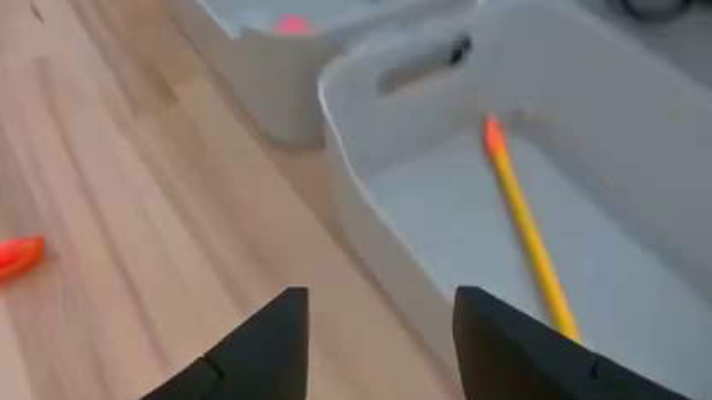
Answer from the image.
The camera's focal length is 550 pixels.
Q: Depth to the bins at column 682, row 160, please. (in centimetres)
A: 24.4 centimetres
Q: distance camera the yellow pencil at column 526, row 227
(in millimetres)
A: 270 millimetres
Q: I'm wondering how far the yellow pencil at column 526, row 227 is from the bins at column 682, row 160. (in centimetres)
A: 7.2 centimetres
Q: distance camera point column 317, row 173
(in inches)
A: 11.7 inches
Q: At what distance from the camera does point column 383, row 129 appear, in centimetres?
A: 27.2 centimetres
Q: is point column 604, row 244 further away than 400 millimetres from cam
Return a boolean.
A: false
